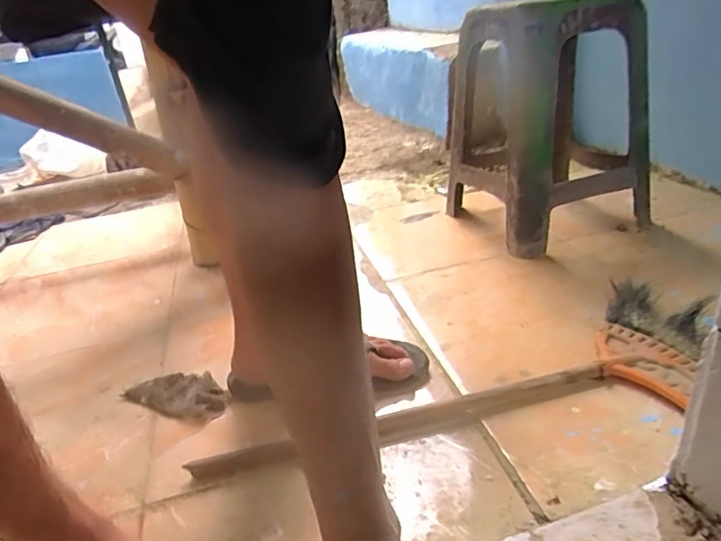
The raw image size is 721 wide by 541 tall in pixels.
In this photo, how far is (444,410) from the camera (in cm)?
67.9

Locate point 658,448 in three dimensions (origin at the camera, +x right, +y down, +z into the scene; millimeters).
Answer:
(342, 204, 586)

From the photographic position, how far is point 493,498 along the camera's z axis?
0.558m

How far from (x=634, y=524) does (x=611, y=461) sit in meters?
0.194

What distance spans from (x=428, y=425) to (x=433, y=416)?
0.61 inches

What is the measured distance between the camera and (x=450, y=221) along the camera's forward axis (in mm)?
1258

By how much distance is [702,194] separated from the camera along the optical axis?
3.835ft

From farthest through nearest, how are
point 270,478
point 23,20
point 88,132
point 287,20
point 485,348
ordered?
point 88,132 > point 485,348 > point 270,478 > point 23,20 > point 287,20

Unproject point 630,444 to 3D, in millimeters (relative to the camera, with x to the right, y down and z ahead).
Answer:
(316, 204, 599)

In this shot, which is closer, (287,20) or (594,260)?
(287,20)

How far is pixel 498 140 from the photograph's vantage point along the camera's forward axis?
64.96 inches

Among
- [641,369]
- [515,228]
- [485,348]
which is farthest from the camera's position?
[515,228]

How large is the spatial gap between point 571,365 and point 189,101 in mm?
773

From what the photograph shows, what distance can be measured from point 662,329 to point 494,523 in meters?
0.418

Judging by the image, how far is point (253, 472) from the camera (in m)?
0.611

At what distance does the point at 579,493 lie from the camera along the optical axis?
544mm

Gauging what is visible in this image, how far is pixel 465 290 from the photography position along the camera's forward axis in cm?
95.8

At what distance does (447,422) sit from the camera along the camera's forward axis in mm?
665

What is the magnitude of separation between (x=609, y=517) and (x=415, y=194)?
1.160 m

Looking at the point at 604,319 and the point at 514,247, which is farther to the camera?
the point at 514,247

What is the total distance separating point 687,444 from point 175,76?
94.0cm

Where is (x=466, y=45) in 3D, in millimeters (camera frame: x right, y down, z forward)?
(211, -448, 1047)

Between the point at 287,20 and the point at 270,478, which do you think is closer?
the point at 287,20
